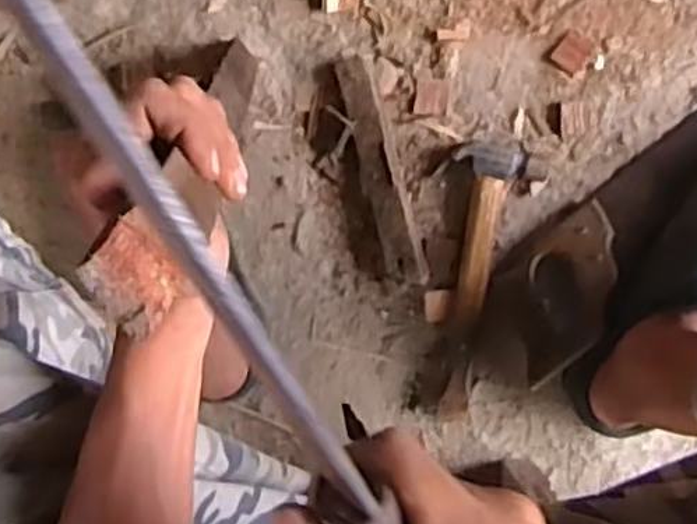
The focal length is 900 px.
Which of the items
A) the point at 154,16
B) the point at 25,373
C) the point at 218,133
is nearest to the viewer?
the point at 218,133

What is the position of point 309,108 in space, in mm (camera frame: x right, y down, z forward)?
(-35, -136, 785)

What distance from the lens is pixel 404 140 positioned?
0.783 metres

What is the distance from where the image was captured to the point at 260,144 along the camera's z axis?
0.781 metres

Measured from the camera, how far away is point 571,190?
2.589 ft

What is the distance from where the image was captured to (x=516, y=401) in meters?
0.824

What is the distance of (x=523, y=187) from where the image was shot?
2.576 ft

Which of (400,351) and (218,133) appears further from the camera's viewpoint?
(400,351)

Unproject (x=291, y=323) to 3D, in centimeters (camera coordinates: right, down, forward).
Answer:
(-5.2, 5.5, 80.9)

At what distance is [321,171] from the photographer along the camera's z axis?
790mm

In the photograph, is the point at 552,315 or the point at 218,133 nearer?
the point at 218,133

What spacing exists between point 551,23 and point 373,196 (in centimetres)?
21.2

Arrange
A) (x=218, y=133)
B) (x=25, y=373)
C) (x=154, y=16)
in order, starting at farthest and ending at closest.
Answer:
(x=154, y=16)
(x=25, y=373)
(x=218, y=133)

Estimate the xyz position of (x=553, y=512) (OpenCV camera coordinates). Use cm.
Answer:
(11.3, 13.7, 50.8)

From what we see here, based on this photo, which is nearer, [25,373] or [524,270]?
[25,373]

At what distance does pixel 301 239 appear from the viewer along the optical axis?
796 millimetres

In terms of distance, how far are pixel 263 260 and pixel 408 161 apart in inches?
6.14

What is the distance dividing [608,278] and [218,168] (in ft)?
1.543

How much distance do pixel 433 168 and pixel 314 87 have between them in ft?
0.415

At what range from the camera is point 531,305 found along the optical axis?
2.599 feet

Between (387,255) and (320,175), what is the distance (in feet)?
0.302

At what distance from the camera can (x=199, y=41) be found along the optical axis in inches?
30.50

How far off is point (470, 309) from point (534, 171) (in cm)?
13.1
